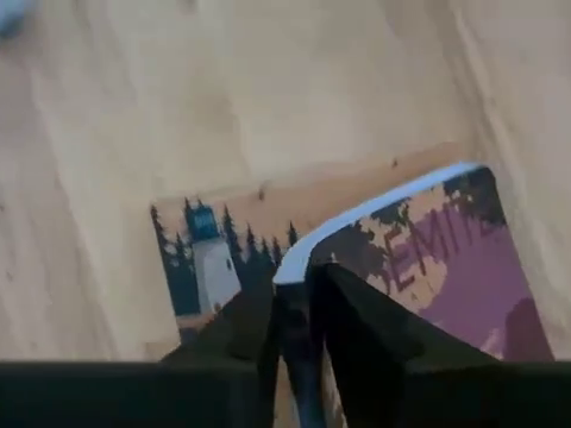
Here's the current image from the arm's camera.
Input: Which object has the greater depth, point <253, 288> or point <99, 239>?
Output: Point <99, 239>.
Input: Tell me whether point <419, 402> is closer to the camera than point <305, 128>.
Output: Yes.
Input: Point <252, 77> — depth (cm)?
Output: About 18.7 cm.
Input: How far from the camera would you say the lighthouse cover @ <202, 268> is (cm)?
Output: About 18.0 cm.
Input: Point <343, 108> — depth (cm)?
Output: About 19.0 cm.
